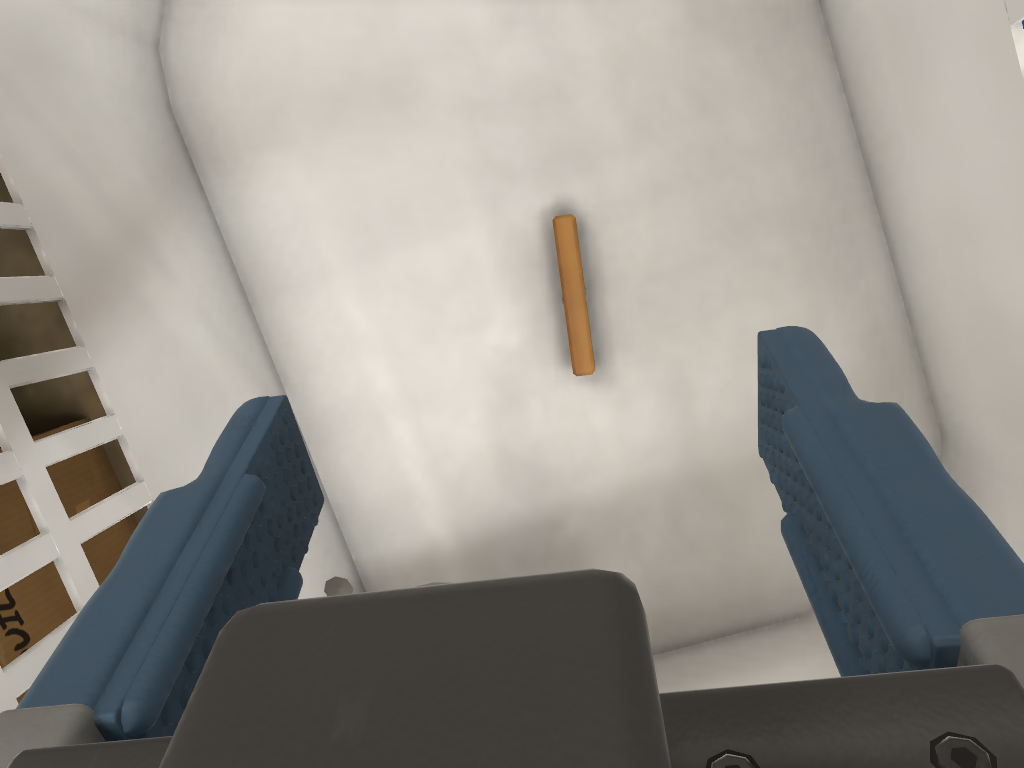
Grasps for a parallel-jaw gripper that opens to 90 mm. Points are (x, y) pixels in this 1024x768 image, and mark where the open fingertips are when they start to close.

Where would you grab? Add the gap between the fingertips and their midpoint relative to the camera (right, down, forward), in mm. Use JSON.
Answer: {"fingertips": [[538, 298], [610, 288]], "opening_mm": 33, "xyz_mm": [29, -41, 351]}

